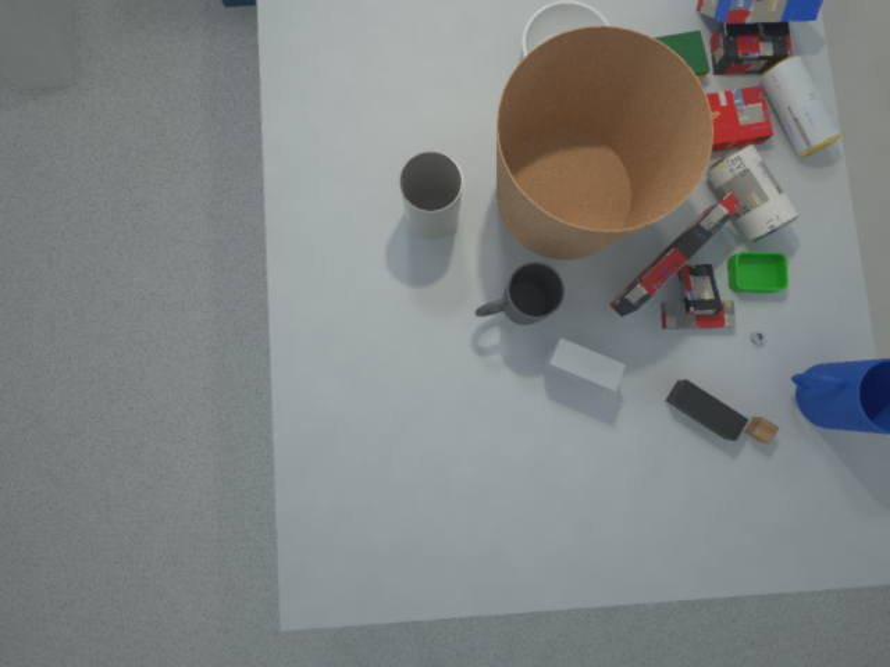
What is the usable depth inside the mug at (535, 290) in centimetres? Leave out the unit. 9.0
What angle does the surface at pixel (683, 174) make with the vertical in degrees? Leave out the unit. 5
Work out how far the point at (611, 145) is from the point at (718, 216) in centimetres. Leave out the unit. 18.1
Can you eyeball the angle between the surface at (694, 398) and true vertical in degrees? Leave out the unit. 90
